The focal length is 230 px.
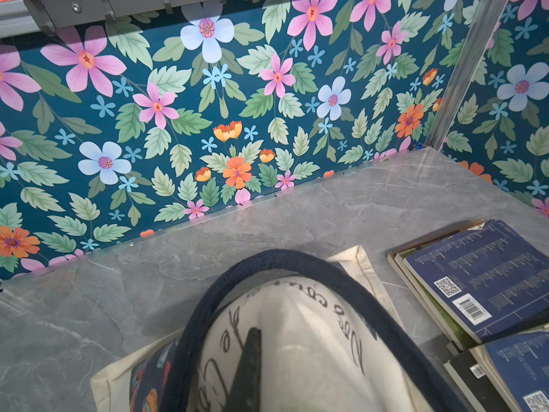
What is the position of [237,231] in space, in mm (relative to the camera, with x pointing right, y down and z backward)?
(-88, 56, -533)

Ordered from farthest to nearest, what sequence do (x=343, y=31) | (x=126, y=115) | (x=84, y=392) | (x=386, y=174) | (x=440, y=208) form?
(x=386, y=174) → (x=440, y=208) → (x=343, y=31) → (x=126, y=115) → (x=84, y=392)

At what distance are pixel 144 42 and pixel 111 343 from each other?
471 millimetres

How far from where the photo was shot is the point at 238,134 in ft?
1.645

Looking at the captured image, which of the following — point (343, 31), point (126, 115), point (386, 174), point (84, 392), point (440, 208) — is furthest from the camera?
point (386, 174)

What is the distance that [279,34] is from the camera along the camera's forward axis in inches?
16.60

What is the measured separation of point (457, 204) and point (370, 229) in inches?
8.40

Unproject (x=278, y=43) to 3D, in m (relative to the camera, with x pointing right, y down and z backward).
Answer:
(0.007, -0.282, -0.430)

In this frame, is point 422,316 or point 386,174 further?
point 386,174

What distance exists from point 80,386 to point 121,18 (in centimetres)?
53.0

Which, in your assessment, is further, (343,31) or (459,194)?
(459,194)

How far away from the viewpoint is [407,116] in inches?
25.09

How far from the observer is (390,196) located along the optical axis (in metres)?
0.569

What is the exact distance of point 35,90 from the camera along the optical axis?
347 mm

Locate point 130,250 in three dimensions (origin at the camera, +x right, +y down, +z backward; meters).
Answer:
(-0.336, 0.096, -0.521)

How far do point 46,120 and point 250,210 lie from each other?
1.341 feet

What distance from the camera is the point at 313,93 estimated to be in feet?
1.658

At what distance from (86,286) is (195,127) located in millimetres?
381

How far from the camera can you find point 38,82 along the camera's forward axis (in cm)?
34.4

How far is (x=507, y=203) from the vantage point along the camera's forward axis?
52.1 cm

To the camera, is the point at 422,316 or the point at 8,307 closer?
the point at 422,316

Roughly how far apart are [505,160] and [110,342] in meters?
0.921

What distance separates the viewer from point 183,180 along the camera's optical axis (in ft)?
1.706
